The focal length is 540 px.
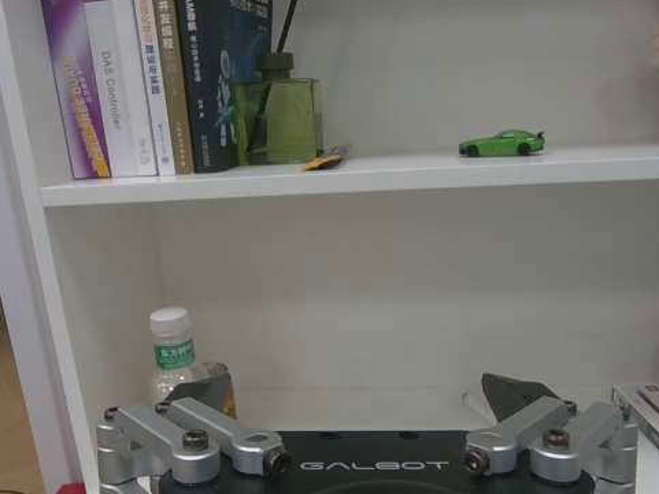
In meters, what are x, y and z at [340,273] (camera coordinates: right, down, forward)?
(0.015, 0.037, 0.753)

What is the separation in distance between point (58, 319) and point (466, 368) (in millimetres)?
533

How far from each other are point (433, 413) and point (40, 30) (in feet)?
2.080

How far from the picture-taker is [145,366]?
71.6 cm

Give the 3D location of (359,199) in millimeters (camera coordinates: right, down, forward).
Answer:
(40, -63, 722)

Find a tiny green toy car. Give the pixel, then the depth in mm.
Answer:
[500,141], 528 mm

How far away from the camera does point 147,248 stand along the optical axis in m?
0.736

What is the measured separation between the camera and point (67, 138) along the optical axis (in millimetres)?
557

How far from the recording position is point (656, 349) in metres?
0.739

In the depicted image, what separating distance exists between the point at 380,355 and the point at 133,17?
0.526m

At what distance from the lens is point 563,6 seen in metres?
0.645

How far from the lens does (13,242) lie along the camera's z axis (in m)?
0.786

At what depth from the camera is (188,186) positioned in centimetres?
50.1

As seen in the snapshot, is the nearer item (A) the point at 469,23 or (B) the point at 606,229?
(A) the point at 469,23

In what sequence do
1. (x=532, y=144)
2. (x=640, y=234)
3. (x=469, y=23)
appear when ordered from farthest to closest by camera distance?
(x=640, y=234), (x=469, y=23), (x=532, y=144)

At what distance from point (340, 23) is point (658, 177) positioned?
0.405 m

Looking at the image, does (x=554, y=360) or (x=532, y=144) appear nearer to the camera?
(x=532, y=144)

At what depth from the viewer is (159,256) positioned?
77.1 centimetres
